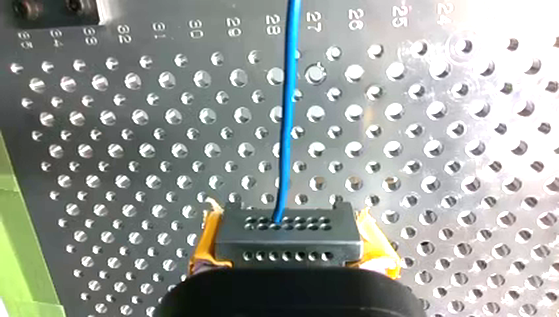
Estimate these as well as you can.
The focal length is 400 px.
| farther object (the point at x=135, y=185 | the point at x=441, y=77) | the point at x=135, y=185 |
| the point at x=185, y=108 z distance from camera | 0.220 m |
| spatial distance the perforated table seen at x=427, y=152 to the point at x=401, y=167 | 0.015 m |
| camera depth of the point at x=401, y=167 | 0.212 m |
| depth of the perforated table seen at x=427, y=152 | 0.208 m |
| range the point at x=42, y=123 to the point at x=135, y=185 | 0.065 m |
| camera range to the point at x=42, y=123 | 0.239 m |
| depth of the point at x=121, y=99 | 0.226 m |
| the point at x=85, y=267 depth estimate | 0.277 m |
